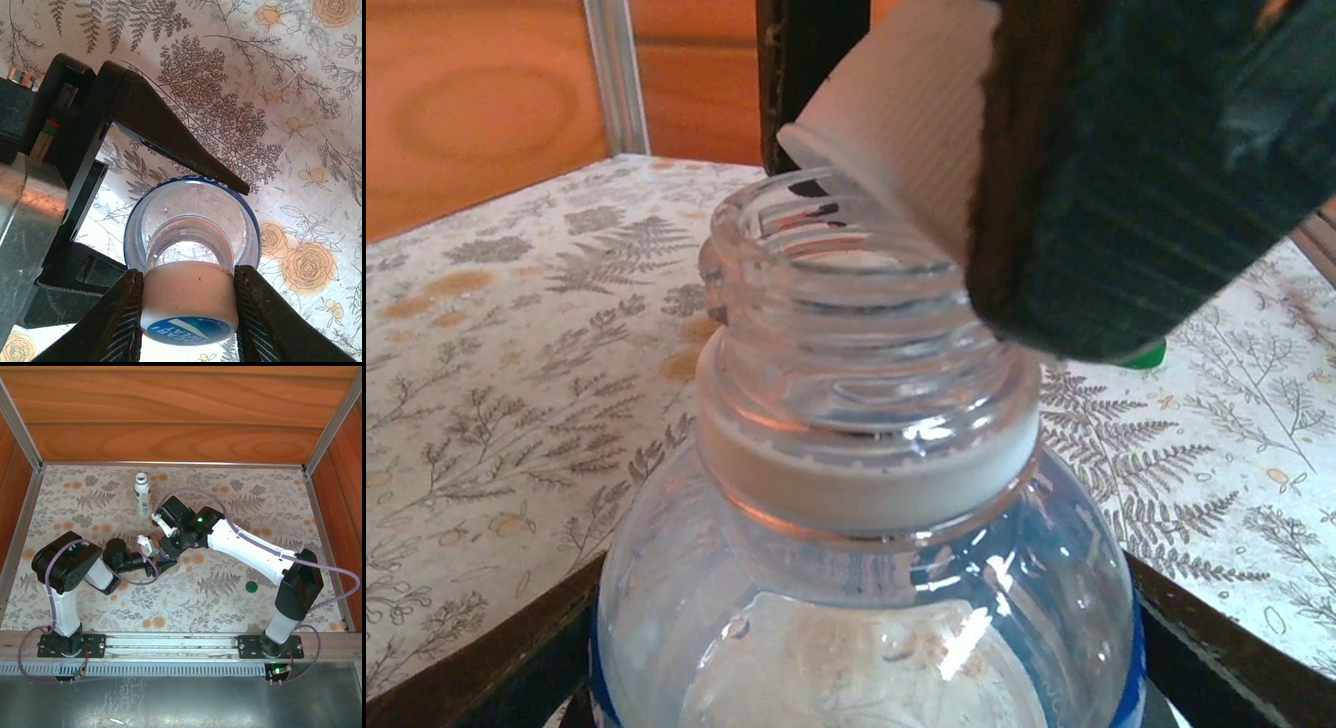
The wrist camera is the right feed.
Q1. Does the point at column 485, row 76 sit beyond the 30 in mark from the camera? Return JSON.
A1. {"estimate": false}

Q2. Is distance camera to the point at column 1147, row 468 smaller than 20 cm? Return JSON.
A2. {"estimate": false}

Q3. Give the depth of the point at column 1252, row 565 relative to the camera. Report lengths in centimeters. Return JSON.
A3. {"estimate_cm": 21.4}

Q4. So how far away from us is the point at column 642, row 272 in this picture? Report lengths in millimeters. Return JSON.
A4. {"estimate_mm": 419}

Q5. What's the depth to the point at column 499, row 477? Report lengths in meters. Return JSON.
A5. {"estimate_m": 0.243}

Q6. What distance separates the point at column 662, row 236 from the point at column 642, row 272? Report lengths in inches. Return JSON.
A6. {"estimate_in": 2.9}

